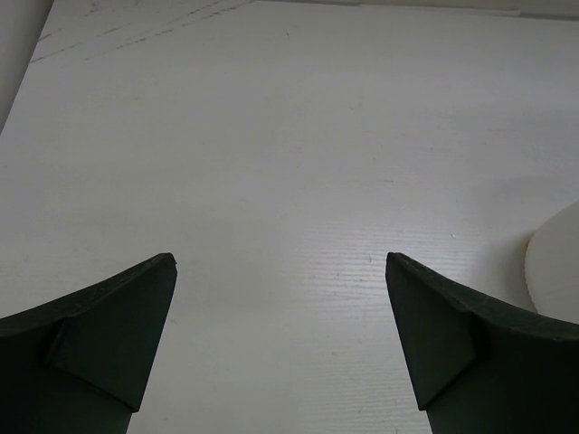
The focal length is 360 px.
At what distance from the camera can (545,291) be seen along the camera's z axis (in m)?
0.287

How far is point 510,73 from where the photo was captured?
0.445m

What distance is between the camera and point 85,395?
0.284ft

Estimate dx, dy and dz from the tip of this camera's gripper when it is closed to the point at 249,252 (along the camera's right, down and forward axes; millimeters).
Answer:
(-33, 12, 174)

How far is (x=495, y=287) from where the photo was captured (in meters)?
0.327

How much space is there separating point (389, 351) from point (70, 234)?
0.984 feet

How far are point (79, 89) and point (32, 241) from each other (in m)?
0.180

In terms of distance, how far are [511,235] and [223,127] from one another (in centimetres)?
31.6

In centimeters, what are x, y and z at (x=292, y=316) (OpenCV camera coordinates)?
(0.1, 8.1, 30.2)

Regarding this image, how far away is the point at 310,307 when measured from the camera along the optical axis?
0.307m

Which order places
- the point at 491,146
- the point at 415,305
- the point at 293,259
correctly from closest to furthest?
the point at 415,305, the point at 293,259, the point at 491,146

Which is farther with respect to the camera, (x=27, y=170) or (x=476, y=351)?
(x=27, y=170)

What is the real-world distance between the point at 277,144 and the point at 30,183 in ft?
0.795

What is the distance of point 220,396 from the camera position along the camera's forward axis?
273 mm

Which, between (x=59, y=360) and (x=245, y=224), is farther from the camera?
(x=245, y=224)

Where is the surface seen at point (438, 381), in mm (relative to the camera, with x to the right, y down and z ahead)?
(41, 45, 98)

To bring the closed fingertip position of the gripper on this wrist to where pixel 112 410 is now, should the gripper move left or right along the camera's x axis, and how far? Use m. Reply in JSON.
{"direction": "left", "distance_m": 0.045}

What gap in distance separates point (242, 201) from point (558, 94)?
415 mm

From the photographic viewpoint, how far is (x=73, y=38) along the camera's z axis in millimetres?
416

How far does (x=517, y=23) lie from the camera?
48.8cm

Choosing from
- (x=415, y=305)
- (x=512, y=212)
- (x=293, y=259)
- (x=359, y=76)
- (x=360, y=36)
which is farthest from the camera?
(x=360, y=36)

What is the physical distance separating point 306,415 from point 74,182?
29.8 centimetres

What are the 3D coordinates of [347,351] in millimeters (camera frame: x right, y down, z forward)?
(46, 108, 294)

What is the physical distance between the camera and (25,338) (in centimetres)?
6.8

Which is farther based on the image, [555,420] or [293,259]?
[293,259]

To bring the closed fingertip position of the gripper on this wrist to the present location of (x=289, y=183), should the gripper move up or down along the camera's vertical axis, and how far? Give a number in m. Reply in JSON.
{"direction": "up", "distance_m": 0.055}

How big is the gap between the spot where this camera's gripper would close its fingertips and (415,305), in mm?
58
